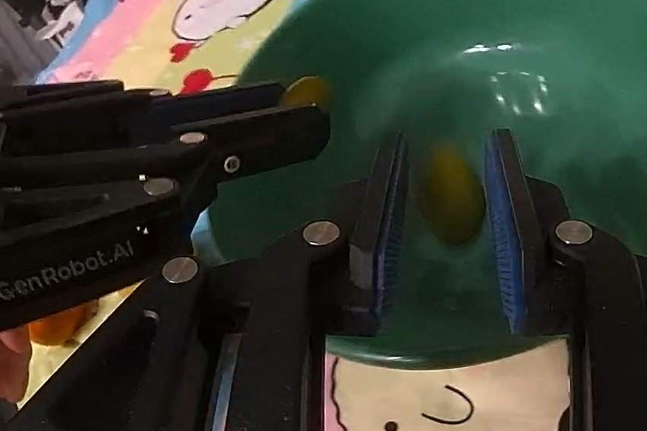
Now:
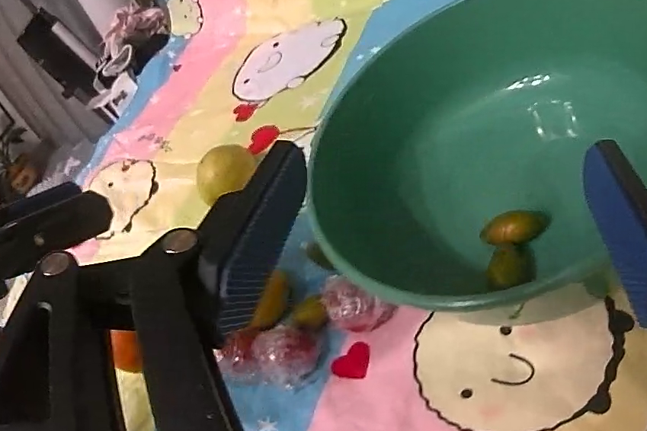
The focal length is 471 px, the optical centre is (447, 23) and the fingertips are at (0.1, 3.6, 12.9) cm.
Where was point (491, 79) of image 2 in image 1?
[452, 37]
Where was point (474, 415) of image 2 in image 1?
out of view
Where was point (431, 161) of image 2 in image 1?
[372, 128]
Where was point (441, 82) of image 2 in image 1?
[394, 34]
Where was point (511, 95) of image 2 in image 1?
[474, 59]
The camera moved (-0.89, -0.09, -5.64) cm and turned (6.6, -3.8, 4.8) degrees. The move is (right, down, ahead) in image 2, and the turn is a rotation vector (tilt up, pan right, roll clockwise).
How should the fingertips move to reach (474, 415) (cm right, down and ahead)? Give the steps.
In image 1: out of view, so can't triangulate
Estimated depth ≈ 16.0 cm
Right of the camera ≈ 1.3 cm
Down from the camera ≈ 18.0 cm
From the fingertips = (right, down, depth) − fingertips = (1.3, 18.0, 16.0) − (0.1, 3.6, 12.9) = (1.2, 14.4, 3.1) cm
Would closing now pinch that exact spot? no
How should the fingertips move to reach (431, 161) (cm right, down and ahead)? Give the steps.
In image 1: (372, 128)
Lens distortion: small
With the camera's turn undone = (372, 128) rotated by (-6.6, 3.8, -4.8) degrees = (413, 190)
Disparity in y = 190 − 161 = 29 px
Pixels from centre = 190 − 23 = 167 px
Depth = (focal length × move down − pixels from centre × move ahead) / disparity = (471 × (-0.09) − 167 × (-5.64)) / 29 = (-42.39 − (-941.88)) / 29 = 899.49 / 29 = 31.0 cm
Right of the camera ≈ -1.1 cm
Down from the camera ≈ 9.4 cm
From the fingertips = (right, down, depth) − fingertips = (-1.1, 9.4, 31.0) − (0.1, 3.6, 12.9) = (-1.2, 5.8, 18.1) cm
Would closing now pinch that exact spot? no
